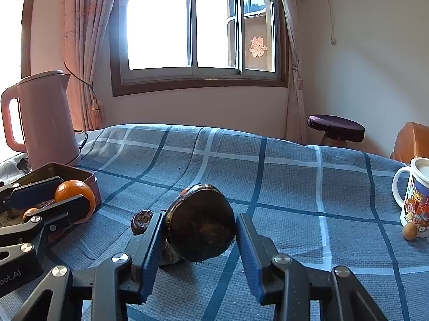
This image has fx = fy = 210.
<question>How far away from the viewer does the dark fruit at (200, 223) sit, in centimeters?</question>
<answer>10.8 centimeters.</answer>
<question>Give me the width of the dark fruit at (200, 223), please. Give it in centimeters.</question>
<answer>4.2 centimeters.</answer>
